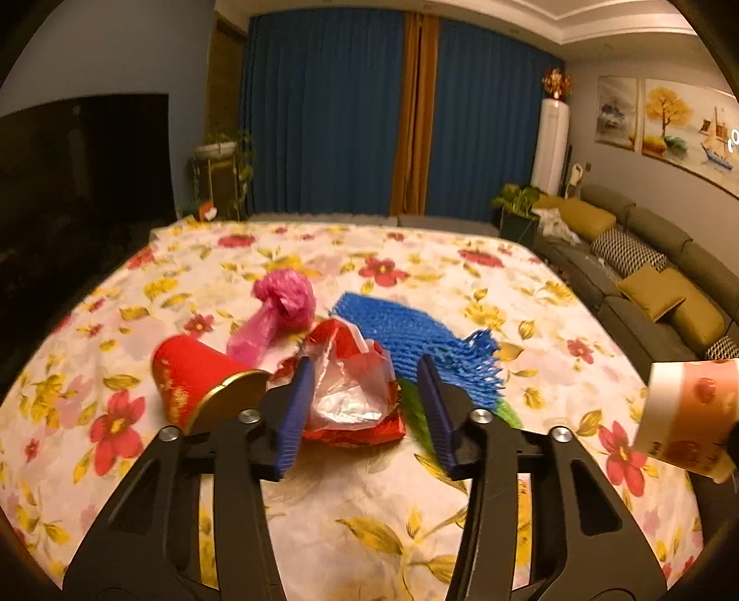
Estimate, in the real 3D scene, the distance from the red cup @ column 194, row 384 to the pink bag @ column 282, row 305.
As the crow flies, the red cup @ column 194, row 384 to the pink bag @ column 282, row 305 is 120 millimetres.

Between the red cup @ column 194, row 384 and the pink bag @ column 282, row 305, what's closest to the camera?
Comparing the red cup @ column 194, row 384 with the pink bag @ column 282, row 305, the nearer to the camera is the red cup.

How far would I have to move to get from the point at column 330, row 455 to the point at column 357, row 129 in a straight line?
The distance separating the point at column 330, row 455 and the point at column 357, row 129 is roughly 2991 millimetres.

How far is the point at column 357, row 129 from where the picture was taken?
Seen from the camera, the point at column 357, row 129 lies at a depth of 2553 millimetres.

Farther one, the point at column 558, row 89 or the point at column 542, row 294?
Between the point at column 558, row 89 and the point at column 542, row 294, the more distant from the lens is the point at column 558, row 89.

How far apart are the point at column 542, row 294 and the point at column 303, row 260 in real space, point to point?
A string stretched from the point at column 542, row 294 to the point at column 303, row 260 would measure 362 millimetres.

